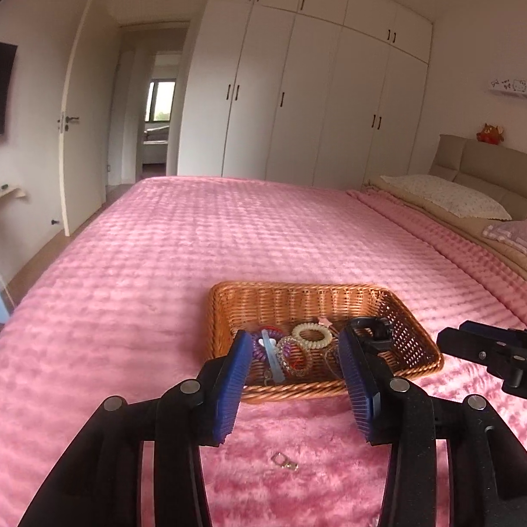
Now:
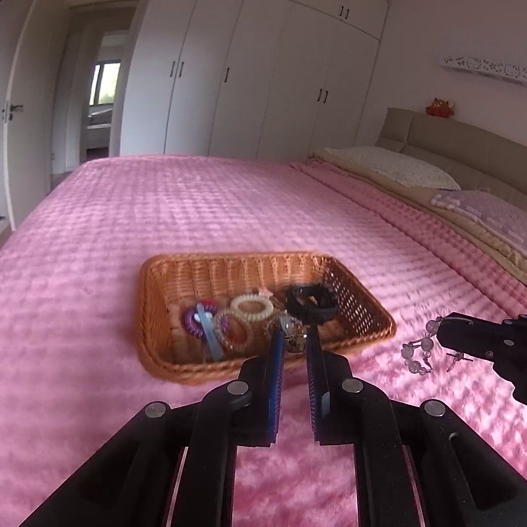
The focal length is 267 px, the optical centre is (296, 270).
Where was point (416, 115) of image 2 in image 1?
[468, 142]
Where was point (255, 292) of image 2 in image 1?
[316, 321]
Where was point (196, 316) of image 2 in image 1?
[260, 341]
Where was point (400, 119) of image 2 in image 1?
[453, 146]
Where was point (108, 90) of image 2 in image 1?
[163, 107]
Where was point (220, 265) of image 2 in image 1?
[284, 293]
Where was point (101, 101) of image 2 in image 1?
[156, 118]
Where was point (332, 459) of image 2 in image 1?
[373, 478]
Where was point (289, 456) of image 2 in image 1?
[335, 474]
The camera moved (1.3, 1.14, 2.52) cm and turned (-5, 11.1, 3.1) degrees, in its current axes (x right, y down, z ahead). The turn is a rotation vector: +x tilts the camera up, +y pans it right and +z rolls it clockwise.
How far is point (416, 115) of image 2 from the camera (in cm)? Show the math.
In image 1: (468, 142)
Lens distortion: too large to triangulate
Depth: about 153.7 cm
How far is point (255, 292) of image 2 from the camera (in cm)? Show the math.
In image 1: (316, 321)
Lens distortion: small
Corrected for the turn = (316, 321) rotated by (5, -11.1, -3.1) degrees = (266, 298)
Disparity in x = 266 - 255 = 11 px
Pixels from centre = 266 - 296 = -30 px
Depth = (focal length * move right - pixels from centre * move ahead) / disparity = (267 * 1.3 - (-30) * 2.52) / 11 = (347.1 - (-75.6)) / 11 = 422.7 / 11 = 38.4 cm
